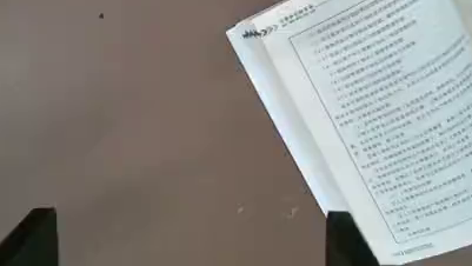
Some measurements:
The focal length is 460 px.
The book at pixel (x=430, y=98): lateral and vertical shift needed to align the TCP in cm? Roughly is fine.
right by 16, up by 1
Is the gripper going to be short of the book at pixel (x=430, y=98) even after moving 9 centimetres in the direction it points?
yes
